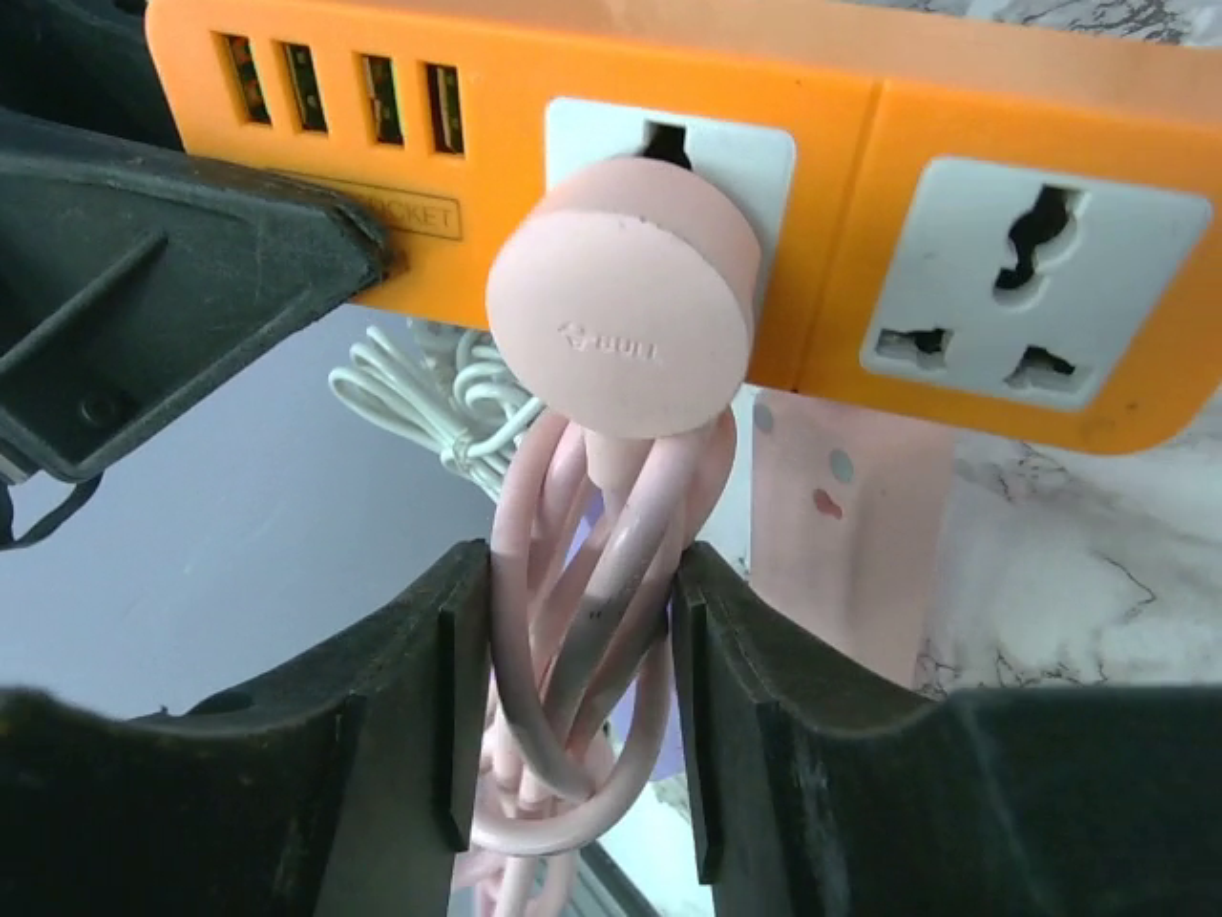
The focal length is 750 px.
the pink socket at pixel (621, 287) width, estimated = 3.4 cm
range to the pink socket at pixel (621, 287) = 9.3 cm
